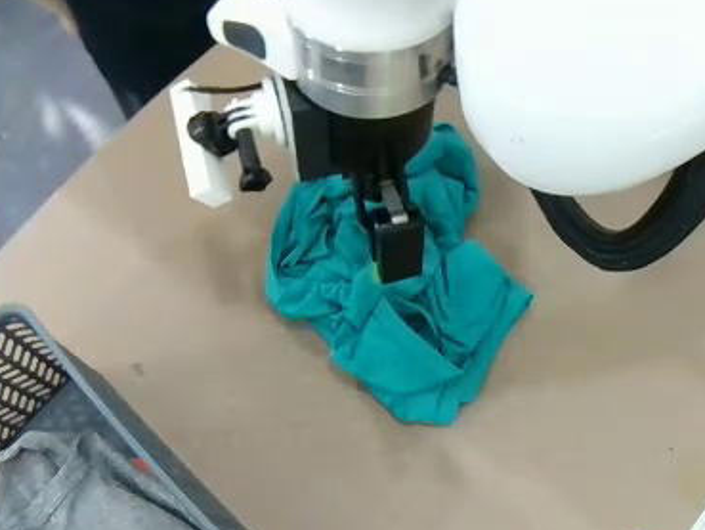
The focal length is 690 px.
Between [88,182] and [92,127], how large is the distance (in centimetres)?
118.6

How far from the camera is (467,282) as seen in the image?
0.51 meters

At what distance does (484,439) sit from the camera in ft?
1.59

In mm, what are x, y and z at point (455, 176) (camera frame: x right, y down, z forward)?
(83, -72, 556)

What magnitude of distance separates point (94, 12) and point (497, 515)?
0.60 m

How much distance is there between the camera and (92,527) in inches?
14.02

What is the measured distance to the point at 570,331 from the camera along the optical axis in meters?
0.51

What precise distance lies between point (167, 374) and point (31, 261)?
0.561 ft

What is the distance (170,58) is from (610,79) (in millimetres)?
589

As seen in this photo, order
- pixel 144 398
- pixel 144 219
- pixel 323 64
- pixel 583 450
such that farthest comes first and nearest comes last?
pixel 144 219
pixel 144 398
pixel 583 450
pixel 323 64

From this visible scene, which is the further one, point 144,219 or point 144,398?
point 144,219

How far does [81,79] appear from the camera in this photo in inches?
67.99

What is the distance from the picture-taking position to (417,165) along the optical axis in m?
0.55

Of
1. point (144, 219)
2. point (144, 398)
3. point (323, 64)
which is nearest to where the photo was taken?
point (323, 64)

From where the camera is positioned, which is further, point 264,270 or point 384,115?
point 264,270

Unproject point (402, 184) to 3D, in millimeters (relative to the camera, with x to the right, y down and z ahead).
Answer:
(28, -46, 394)

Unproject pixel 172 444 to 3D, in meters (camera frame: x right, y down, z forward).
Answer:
(-0.137, 0.134, 0.502)

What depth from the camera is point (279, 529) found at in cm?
47.3

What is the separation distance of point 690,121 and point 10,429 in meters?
0.52

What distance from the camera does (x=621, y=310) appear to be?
0.51 meters

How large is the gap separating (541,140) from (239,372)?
35.6 cm

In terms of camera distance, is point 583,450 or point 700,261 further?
point 700,261

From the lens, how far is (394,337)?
47.6 centimetres
